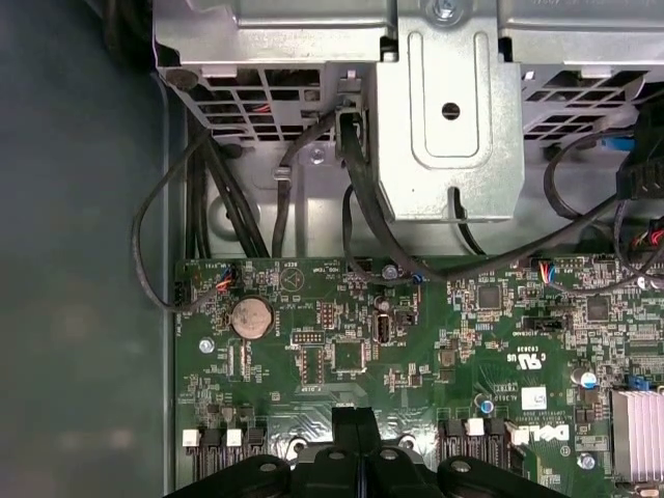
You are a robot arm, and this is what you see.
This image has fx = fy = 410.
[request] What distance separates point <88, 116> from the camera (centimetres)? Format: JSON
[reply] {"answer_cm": 14.2}
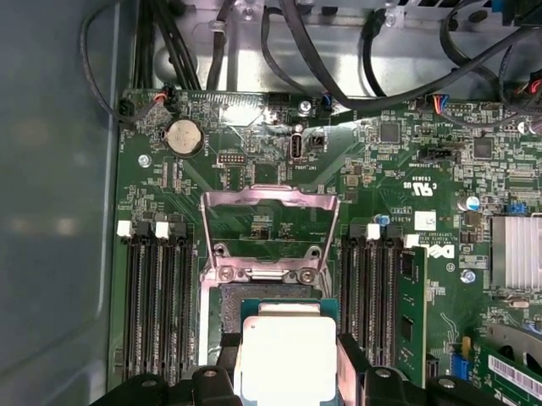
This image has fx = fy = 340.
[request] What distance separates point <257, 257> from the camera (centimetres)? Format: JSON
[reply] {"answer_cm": 19.7}
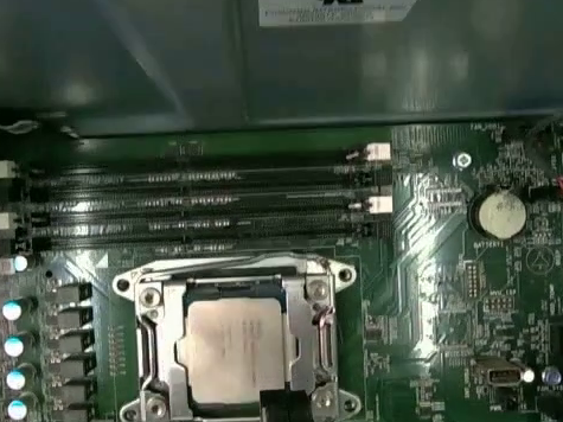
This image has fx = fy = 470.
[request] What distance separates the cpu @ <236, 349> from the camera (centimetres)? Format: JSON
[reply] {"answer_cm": 19.0}
